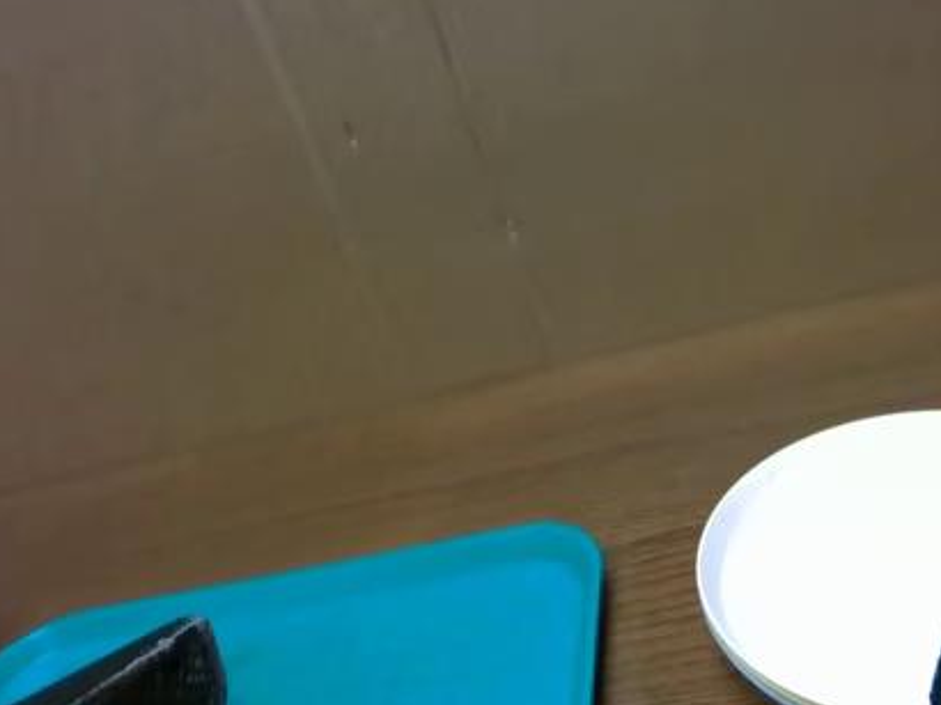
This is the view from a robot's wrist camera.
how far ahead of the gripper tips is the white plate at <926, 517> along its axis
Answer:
I'd say 21.7 cm.
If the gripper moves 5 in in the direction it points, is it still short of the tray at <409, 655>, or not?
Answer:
Yes
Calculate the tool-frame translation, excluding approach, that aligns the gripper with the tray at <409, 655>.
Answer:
In the gripper's own frame, pointing the fingers straight at the tray at <409, 655> calls for a shift of 8.5 cm to the left and 21.0 cm down.
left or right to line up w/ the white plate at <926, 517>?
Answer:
Right, that's it.
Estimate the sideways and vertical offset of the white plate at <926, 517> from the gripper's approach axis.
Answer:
You'd move 16.2 cm to the right and 12.8 cm down.
